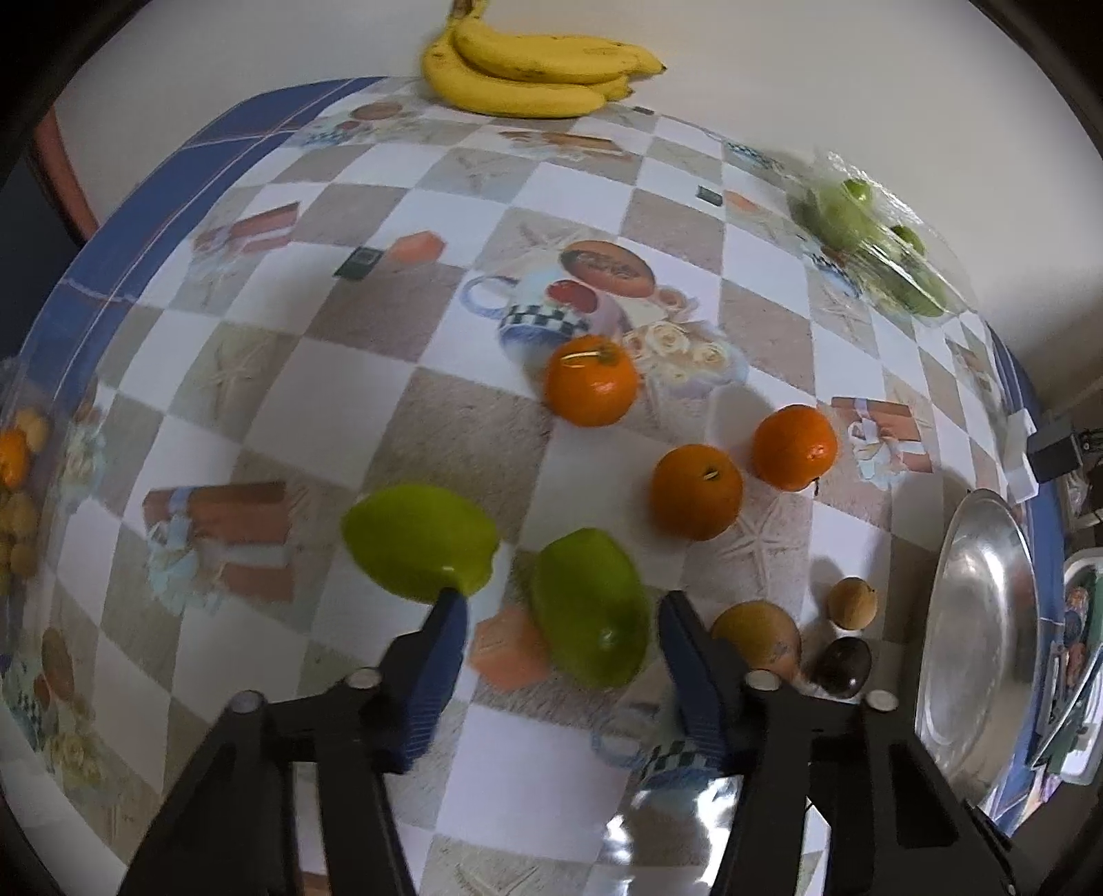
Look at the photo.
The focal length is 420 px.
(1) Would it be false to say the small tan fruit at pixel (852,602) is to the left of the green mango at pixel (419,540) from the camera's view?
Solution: yes
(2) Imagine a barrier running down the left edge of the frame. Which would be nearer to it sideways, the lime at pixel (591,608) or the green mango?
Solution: the green mango
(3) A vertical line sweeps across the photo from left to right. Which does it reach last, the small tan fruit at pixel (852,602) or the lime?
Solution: the small tan fruit
